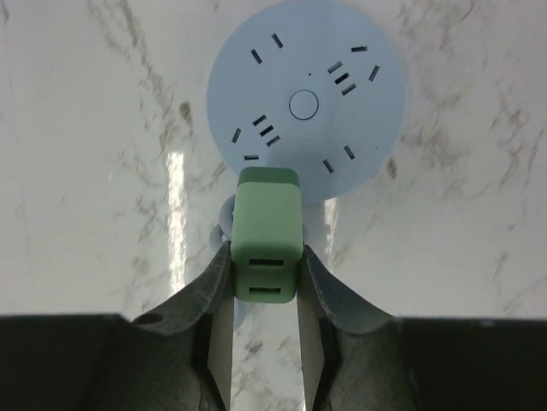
Question: Does the camera see the green rectangular plug at (267, 235) at a greater distance than the surface at (327, 38)? Answer yes or no.
Answer: no

Question: Estimate depth: the round pale-blue socket disc at (308, 102). In centimeters, please. Just the number.
Answer: 18.3

Question: What's the depth to the surface at (87, 203) in centimeters? Just the number.
Answer: 22.0

Question: Between the surface at (154, 297) and the surface at (281, 70), which is nearer the lens?
Answer: surface at (281, 70)

Question: Using depth, how far is the green rectangular plug at (267, 235) from the round pale-blue socket disc at (308, 102) in centimeters? Just the number.
Answer: 9.1

Question: Camera-to-surface at (89, 268) range in centimeters? Just the number.
Answer: 23.0

Question: Is the surface at (465, 255) nearer to the camera than the surface at (366, 17), or the other way round?
Answer: surface at (366, 17)

